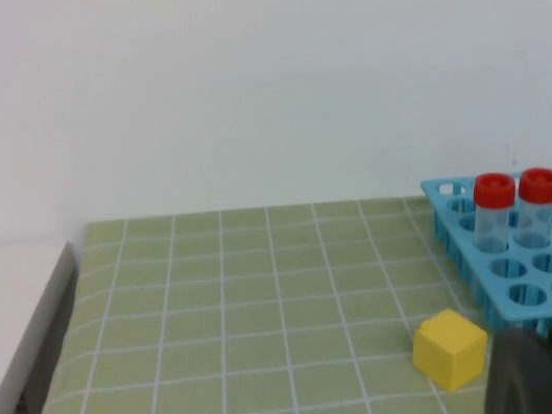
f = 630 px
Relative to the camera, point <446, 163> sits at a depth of 68.3 cm.
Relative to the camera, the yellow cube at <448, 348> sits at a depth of 43.1 cm.
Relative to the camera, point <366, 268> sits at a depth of 58.5 cm.
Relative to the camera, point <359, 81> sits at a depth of 63.2 cm.
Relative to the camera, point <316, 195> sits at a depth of 69.5 cm.
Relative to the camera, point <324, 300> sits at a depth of 54.7 cm.
